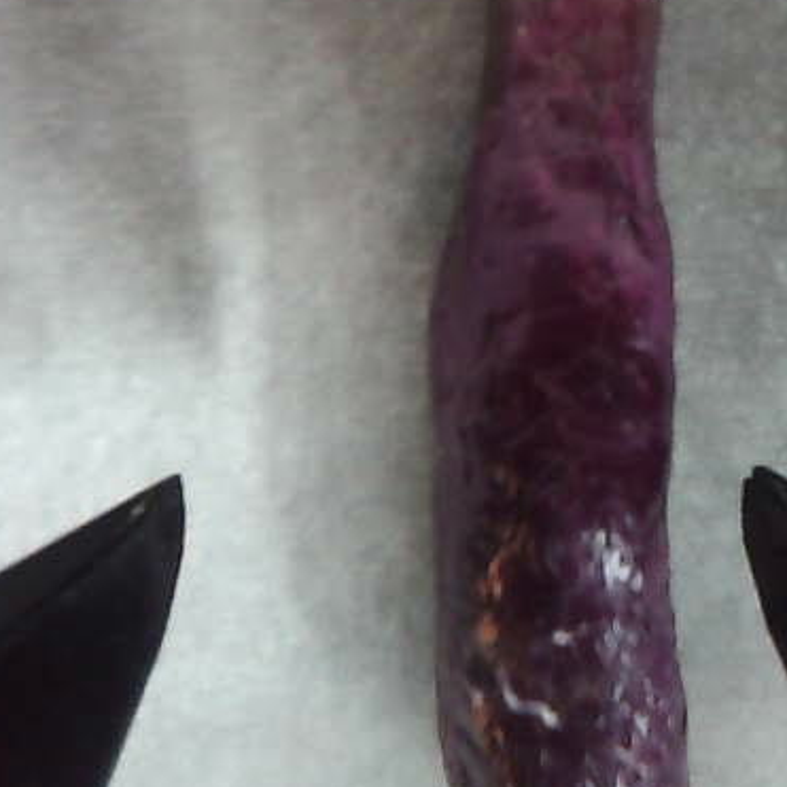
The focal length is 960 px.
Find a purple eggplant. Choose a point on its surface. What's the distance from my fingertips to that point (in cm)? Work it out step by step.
Where the fingertips would meet: at (465, 503), depth ≈ 13.3 cm
Purple eggplant: at (561, 435), depth ≈ 12.2 cm
Ahead = object depth − fingertip depth = 12.2 − 13.3 = -1.1 cm
Right of the fingertips ≈ 1.2 cm
Down from the fingertips ≈ -1.1 cm
Straight-line distance = √(ahead² + right² + down²) = √((-1.1)² + 1.2² + (-1.1)²) = 2.0 cm
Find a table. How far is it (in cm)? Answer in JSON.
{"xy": [90, 223], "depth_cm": 15.2}
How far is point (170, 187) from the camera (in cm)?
15.1
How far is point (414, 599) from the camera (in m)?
0.177
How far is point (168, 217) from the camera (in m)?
0.152
